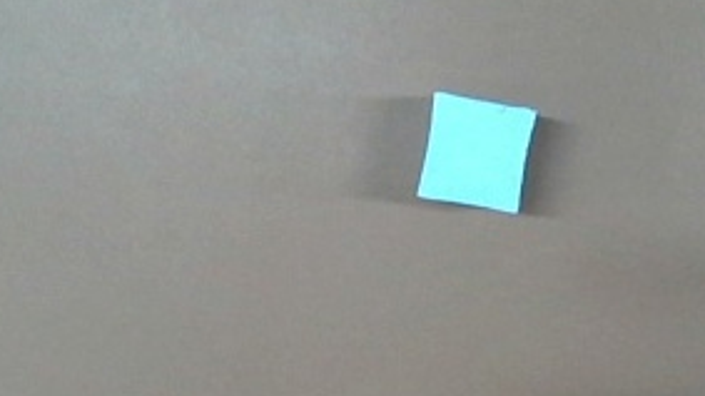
the blue block camera range = 547 millimeters
the blue block - width = 54 millimeters
